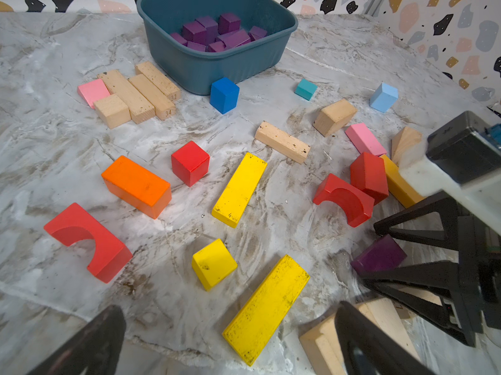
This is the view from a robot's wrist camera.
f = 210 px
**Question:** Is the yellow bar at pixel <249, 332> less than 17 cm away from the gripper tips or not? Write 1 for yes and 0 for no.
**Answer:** 1

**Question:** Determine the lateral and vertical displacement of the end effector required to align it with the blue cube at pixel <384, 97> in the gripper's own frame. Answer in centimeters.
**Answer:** right 26.9 cm and up 6.3 cm

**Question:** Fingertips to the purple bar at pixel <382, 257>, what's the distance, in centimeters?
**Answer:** 20.5 cm

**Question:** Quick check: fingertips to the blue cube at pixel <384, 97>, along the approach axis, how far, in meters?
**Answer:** 0.335 m

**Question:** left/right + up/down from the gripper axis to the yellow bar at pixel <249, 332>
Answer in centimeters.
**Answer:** right 1.5 cm and down 7.8 cm

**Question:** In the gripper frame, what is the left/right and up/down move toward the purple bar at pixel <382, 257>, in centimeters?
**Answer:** right 16.1 cm and down 6.8 cm

